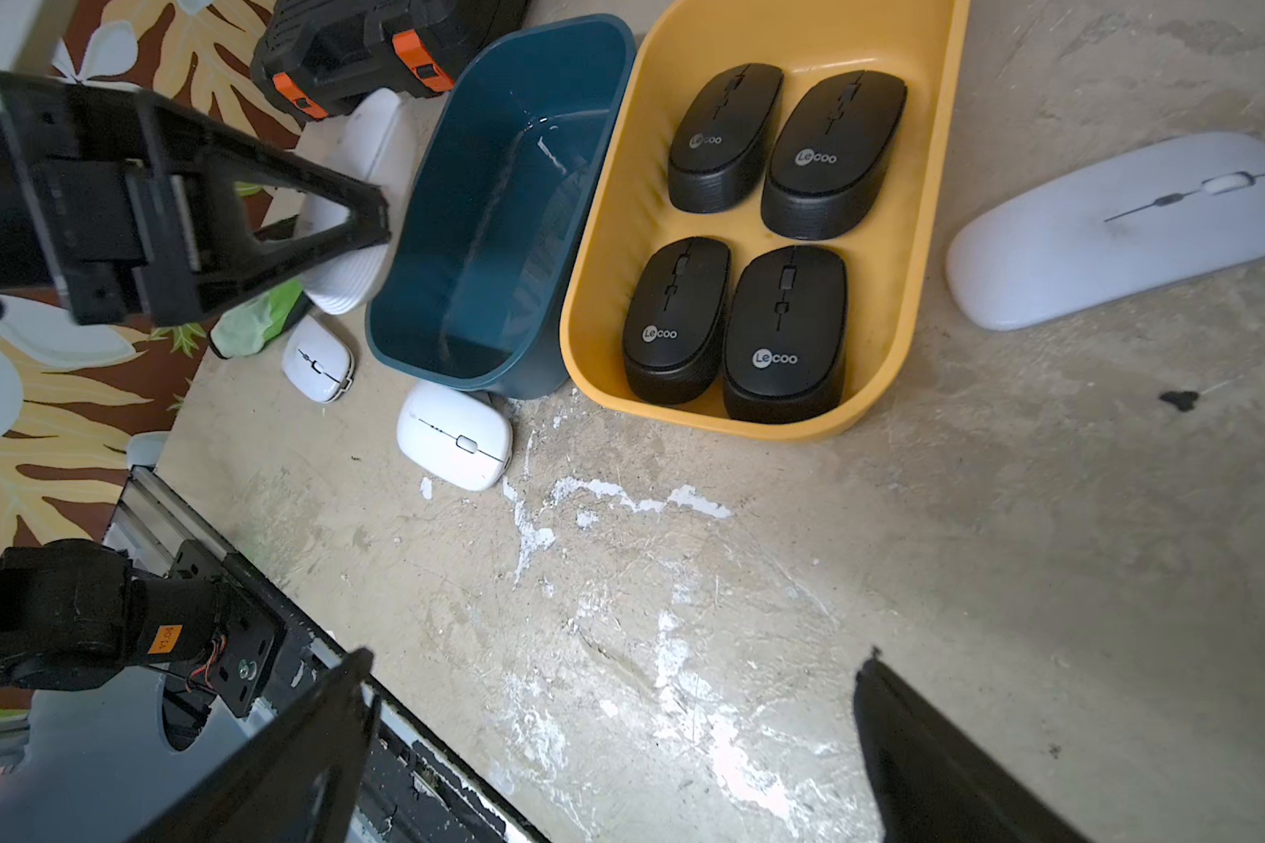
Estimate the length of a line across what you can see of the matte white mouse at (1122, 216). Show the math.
Actual size ≈ 5.6 cm
Edge pixels: (1106, 160), (1144, 289)
Size in pixels = √((1144 − 1106)² + (289 − 160)²) = 134 px
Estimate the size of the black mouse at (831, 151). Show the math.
Actual size ≈ 9.5 cm
Edge pixels: (806, 240), (854, 71)
Size in pixels = √((854 − 806)² + (240 − 71)²) = 176 px
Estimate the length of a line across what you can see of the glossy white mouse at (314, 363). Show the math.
Actual size ≈ 5.8 cm
Edge pixels: (294, 384), (339, 340)
Size in pixels = √((339 − 294)² + (384 − 340)²) = 63 px
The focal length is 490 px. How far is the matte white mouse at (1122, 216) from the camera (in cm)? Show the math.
Distance from the camera = focal length × actual size / size in pixels = 490 × 5.6 / 134 = 20.5 cm
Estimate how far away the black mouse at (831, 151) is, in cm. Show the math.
Distance from the camera = focal length × actual size / size in pixels = 490 × 9.5 / 176 = 26.4 cm
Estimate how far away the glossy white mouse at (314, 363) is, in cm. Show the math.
Distance from the camera = focal length × actual size / size in pixels = 490 × 5.8 / 63 = 45.1 cm
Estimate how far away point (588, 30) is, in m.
0.326
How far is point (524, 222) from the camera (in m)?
0.393
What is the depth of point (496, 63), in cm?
37.0
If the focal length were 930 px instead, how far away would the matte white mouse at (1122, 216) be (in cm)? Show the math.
Distance from the camera = focal length × actual size / size in pixels = 930 × 5.6 / 134 = 38.9 cm
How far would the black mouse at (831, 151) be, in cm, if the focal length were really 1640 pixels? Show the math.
Distance from the camera = focal length × actual size / size in pixels = 1640 × 9.5 / 176 = 88.5 cm
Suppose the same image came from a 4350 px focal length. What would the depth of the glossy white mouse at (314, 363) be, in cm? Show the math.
Distance from the camera = focal length × actual size / size in pixels = 4350 × 5.8 / 63 = 400.5 cm
